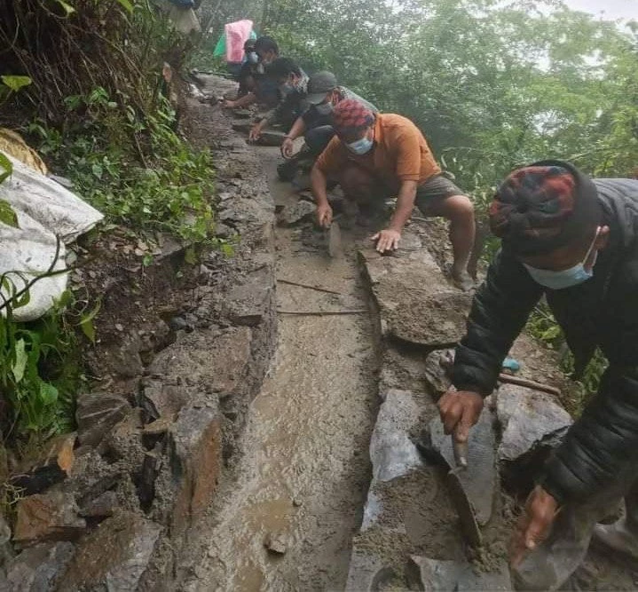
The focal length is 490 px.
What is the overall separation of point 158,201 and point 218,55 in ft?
29.3

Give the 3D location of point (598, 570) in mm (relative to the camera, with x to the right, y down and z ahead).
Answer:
(1116, 1094, 1956)

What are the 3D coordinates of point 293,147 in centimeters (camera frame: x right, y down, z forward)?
(-35, -203, 671)

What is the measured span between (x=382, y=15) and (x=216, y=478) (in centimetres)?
963

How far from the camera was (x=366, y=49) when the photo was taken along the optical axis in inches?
354

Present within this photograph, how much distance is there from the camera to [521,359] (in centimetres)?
307

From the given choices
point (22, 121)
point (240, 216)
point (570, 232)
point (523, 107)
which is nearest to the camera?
point (570, 232)

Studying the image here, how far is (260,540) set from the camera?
220 cm

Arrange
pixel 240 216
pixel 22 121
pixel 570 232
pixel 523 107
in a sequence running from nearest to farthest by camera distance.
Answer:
pixel 570 232
pixel 22 121
pixel 240 216
pixel 523 107

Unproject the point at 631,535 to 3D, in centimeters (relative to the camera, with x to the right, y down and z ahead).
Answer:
(127, 97, 199)

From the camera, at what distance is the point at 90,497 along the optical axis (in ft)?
6.66

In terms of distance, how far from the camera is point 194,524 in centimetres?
222

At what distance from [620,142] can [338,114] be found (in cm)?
339

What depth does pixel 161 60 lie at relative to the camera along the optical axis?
202 inches

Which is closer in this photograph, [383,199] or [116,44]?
[116,44]

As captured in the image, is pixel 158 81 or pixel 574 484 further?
pixel 158 81

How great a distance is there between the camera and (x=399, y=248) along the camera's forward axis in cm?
440

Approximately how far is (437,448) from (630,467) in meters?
0.80

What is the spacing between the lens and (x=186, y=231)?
3.41 metres

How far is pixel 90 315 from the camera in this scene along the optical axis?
2.32 meters

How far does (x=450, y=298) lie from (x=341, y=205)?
1.94 meters

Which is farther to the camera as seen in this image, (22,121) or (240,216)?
(240,216)

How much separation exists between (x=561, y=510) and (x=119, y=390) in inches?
83.7
